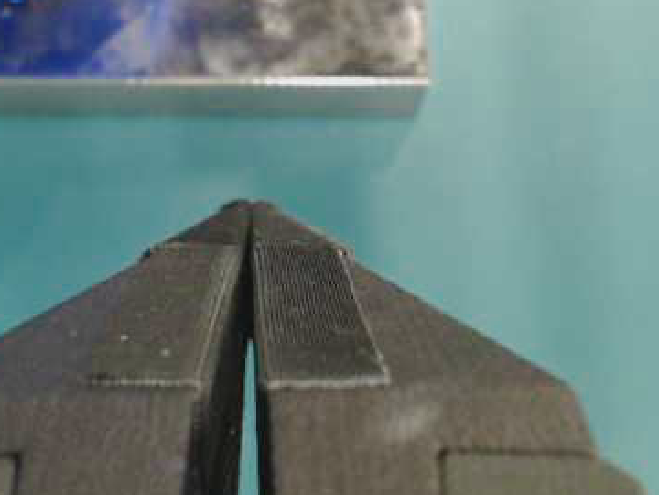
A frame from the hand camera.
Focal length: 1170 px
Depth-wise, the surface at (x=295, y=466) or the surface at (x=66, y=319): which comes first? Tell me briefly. The surface at (x=295, y=466), it seems.
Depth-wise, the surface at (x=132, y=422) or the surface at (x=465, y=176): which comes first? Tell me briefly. The surface at (x=132, y=422), it seems.
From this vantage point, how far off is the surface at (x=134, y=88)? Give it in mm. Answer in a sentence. I'd say 309 mm.
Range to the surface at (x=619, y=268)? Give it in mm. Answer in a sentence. Its depth is about 319 mm.
